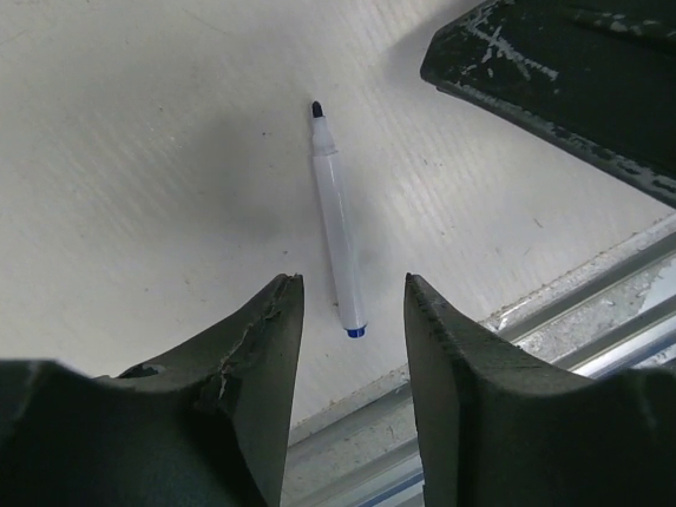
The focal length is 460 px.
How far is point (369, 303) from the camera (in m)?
0.182
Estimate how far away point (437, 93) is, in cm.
15.7
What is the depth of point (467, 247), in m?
0.178
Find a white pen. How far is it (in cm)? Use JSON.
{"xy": [345, 265], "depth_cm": 17.5}
